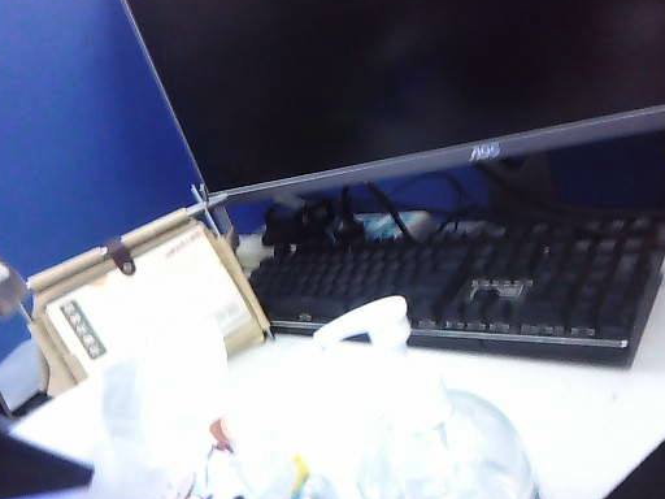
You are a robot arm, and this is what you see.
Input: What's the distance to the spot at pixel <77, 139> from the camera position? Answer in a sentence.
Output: The range from the camera to the spot at pixel <77, 139> is 76.8 centimetres.
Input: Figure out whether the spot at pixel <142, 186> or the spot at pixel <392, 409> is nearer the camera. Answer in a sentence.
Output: Of the spot at pixel <392, 409> and the spot at pixel <142, 186>, nearest the camera position is the spot at pixel <392, 409>.
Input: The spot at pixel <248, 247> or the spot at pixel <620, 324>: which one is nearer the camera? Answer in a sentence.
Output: Between the spot at pixel <620, 324> and the spot at pixel <248, 247>, the nearer to the camera turns out to be the spot at pixel <620, 324>.
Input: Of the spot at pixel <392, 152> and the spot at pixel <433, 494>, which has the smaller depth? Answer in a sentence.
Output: Of the spot at pixel <433, 494> and the spot at pixel <392, 152>, the one nearer the lens is the spot at pixel <433, 494>.
